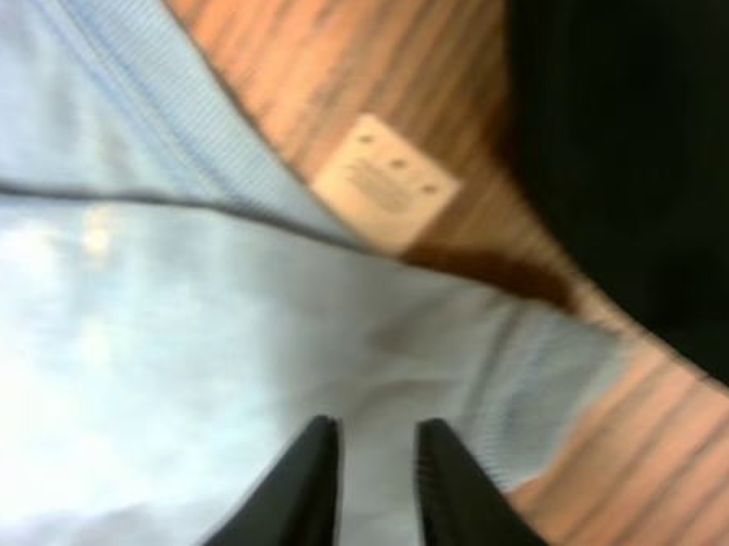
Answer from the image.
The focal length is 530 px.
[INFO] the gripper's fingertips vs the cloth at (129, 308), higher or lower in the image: Lower.
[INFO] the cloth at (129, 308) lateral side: Left.
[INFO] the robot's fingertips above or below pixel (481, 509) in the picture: Above.
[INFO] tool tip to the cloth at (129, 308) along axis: 40 millimetres.
